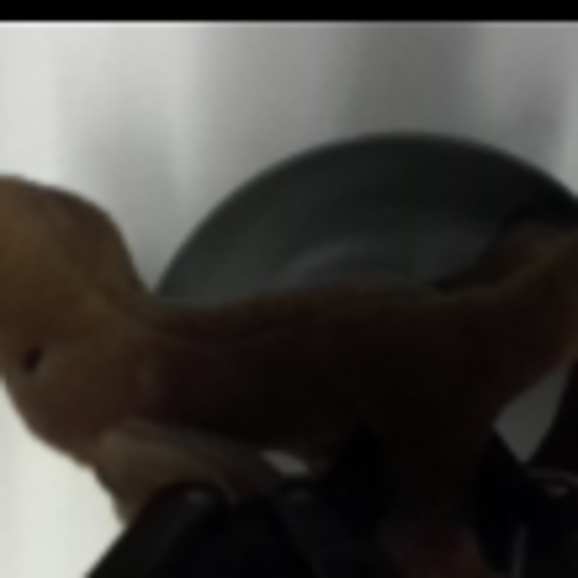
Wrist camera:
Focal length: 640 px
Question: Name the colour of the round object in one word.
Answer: Grey

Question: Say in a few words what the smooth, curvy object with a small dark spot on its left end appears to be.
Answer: Possibly a toy animal

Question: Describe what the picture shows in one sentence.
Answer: A blurry, dim close-up shows a brown, animal-like object in front of a dark grey round dish-like object, with a pale background and black shapes along the bottom edge.

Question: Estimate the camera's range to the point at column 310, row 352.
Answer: 5.2 inches

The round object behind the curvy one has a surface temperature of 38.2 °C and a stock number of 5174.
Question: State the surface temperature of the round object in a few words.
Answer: 38.2 °C

